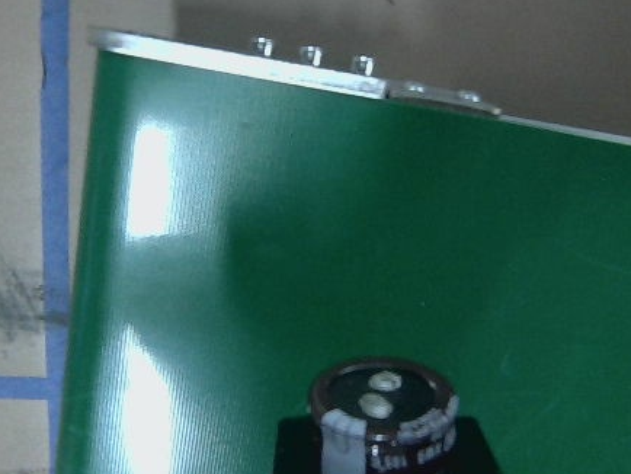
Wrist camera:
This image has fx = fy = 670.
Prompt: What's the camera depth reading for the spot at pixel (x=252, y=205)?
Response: around 192 millimetres

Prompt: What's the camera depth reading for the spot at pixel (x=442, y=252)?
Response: around 197 millimetres

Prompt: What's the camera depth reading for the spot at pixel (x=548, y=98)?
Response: around 254 millimetres

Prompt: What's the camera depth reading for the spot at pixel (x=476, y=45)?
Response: around 249 millimetres

